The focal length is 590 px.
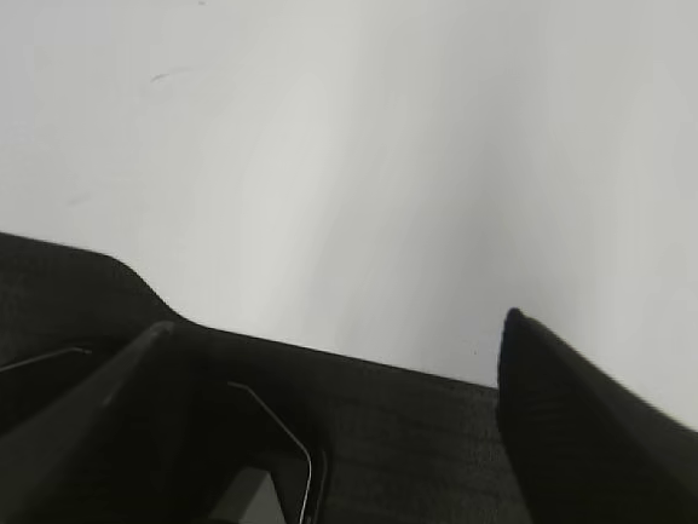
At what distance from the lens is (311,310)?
30.4 centimetres

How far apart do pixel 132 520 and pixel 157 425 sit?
0.051 ft

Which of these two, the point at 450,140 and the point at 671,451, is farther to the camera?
the point at 450,140

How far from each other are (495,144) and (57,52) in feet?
0.791

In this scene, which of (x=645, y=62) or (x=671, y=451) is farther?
(x=645, y=62)

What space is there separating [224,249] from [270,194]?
38mm

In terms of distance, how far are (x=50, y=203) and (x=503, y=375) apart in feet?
0.895

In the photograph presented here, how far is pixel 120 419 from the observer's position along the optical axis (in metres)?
0.090

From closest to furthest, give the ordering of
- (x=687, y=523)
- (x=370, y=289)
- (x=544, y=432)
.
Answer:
(x=687, y=523) → (x=544, y=432) → (x=370, y=289)

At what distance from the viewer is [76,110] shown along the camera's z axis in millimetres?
316

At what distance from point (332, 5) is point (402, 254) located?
0.143 meters

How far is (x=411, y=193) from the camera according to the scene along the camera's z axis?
1.018ft

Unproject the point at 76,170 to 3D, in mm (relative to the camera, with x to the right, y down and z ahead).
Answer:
(-143, -49, 312)

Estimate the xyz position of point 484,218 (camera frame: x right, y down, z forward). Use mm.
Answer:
(71, -23, 309)

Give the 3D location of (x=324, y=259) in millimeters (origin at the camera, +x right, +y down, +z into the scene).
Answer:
(-13, -1, 307)

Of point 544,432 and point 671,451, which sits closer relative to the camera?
point 671,451

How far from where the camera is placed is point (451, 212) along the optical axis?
30.9cm

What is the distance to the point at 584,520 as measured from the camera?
0.087 metres

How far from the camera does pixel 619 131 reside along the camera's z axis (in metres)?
0.313

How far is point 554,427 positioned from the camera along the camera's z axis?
0.315ft

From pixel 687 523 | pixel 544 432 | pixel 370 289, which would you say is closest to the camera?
pixel 687 523

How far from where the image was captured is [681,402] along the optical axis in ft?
0.981

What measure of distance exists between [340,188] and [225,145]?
6.5 centimetres
